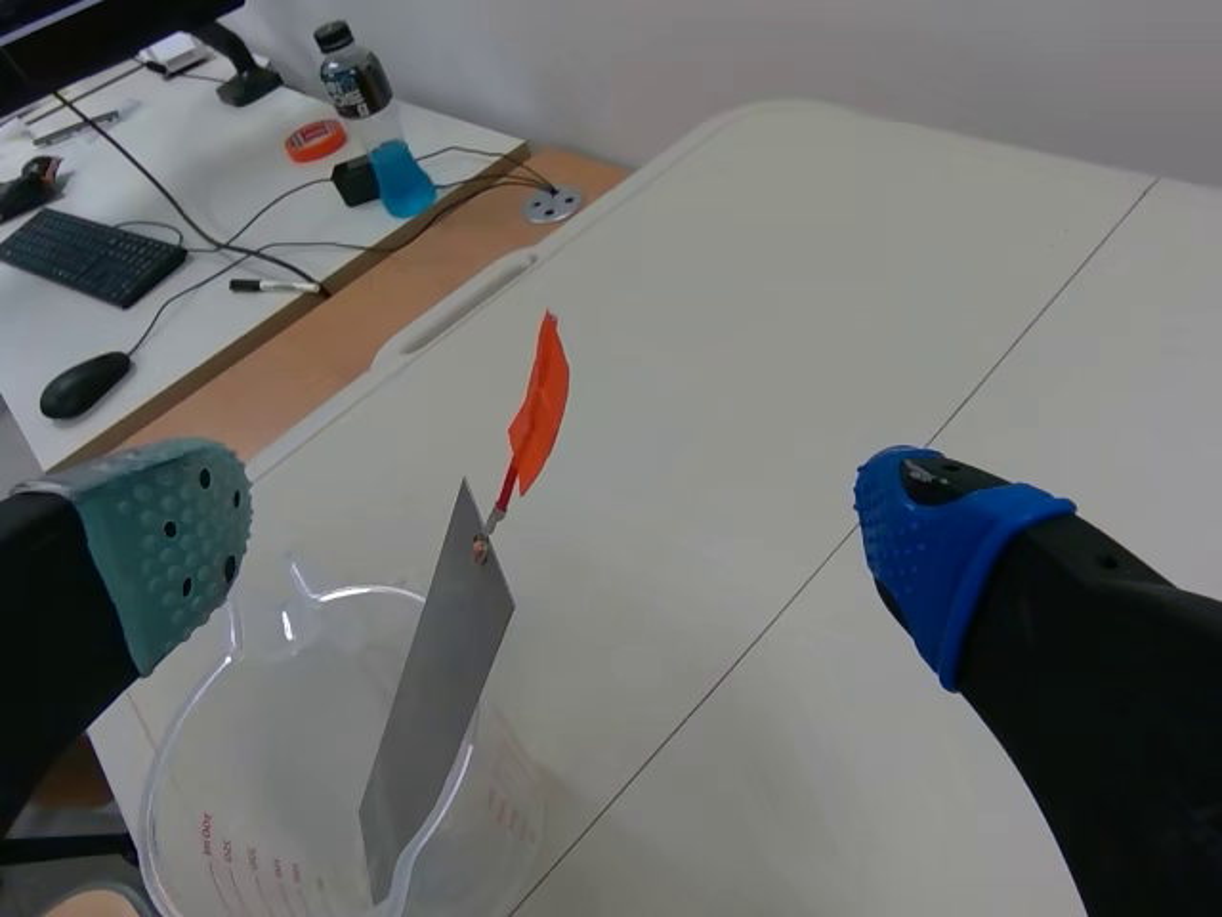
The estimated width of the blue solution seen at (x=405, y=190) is 6 centimetres.
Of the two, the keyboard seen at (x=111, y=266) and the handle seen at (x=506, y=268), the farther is the keyboard.
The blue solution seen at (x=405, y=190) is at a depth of 93 centimetres.
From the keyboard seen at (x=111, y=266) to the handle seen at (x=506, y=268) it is 82 centimetres.
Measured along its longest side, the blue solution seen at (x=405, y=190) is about 9 centimetres.
